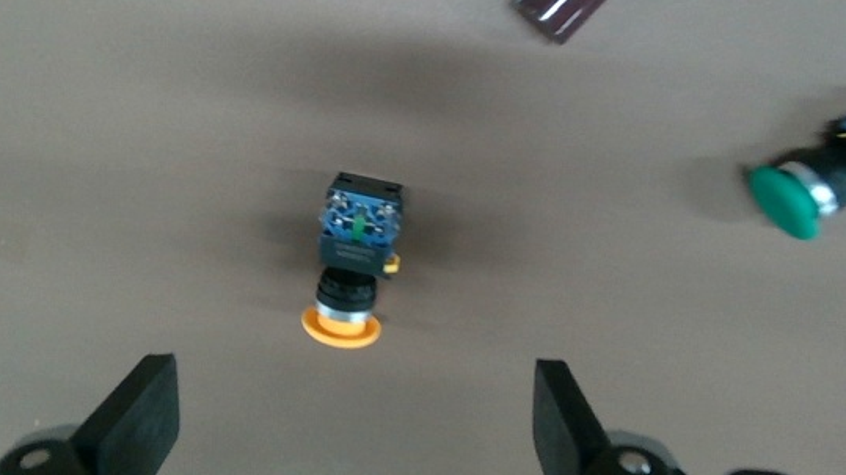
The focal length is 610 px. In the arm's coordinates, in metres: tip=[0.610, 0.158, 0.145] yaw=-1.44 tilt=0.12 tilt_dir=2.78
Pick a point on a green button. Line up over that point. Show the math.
Green button: at (799, 192)
Where the gripper would land: (389, 225)
Error right in the image ≈ 0.182 m
Error up in the image ≈ 0.014 m
Image right, in the arm's axes = (cos(yaw), sin(yaw)) = (cos(-1.44), sin(-1.44)) = (0.130, -0.991)
Image up, in the arm's axes = (-sin(yaw), cos(yaw)) = (0.991, 0.130)
Move = error right * image right + error up * image up = 0.182 * (0.130, -0.991) + 0.014 * (0.991, 0.130) = (0.038, -0.179) m
Target = tip + move = (0.610, 0.158) + (0.038, -0.179) = (0.648, -0.021) m
Distance to move = sqrt(0.038^2 + (-0.179)^2) = 0.183 m
Lined up already (within 0.02 m)? 0.183 >= 0.02, so no
